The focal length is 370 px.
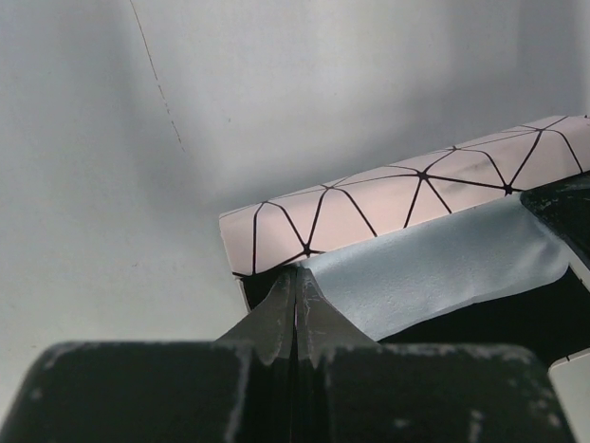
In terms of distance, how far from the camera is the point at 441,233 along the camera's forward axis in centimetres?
17.3

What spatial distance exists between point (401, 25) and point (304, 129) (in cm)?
6.0

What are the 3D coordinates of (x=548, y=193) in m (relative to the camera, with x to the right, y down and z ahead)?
(0.111, -0.012, 0.159)

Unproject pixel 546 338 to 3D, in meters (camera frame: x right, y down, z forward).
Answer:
(0.116, 0.054, 0.166)

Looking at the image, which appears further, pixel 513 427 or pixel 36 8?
pixel 36 8

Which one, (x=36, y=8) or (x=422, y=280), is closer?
(x=36, y=8)

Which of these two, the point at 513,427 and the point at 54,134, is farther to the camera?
the point at 54,134

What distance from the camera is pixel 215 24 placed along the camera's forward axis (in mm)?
142

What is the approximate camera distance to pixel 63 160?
14.2 cm

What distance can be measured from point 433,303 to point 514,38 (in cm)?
12.6

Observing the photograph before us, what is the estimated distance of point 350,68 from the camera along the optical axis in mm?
154

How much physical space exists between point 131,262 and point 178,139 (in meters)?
0.05

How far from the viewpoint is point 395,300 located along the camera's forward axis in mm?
173

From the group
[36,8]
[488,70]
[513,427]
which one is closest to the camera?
[513,427]

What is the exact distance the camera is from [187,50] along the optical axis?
14.2 centimetres

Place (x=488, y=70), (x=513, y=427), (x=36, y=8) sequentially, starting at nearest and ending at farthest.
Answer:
(x=513, y=427) → (x=36, y=8) → (x=488, y=70)

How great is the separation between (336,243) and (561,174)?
9.8 cm

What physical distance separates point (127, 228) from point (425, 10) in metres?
0.15

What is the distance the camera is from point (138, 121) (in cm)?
14.4

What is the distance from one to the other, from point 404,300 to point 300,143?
0.09 meters

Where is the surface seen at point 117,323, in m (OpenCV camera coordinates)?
(-0.076, 0.043, 0.157)

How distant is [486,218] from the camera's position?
0.576 feet

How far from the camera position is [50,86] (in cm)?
13.7
